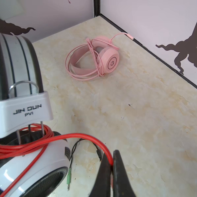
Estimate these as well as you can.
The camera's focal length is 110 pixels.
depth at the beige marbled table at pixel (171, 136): 36.4 centimeters.
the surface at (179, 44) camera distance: 45.3 centimeters.
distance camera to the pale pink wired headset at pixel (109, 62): 42.9 centimeters.
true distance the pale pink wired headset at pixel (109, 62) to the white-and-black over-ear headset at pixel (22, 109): 36.4 centimeters.
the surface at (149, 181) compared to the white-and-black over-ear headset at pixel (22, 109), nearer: The white-and-black over-ear headset at pixel (22, 109).
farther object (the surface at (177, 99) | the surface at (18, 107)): The surface at (177, 99).
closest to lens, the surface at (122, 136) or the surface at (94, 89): The surface at (122, 136).
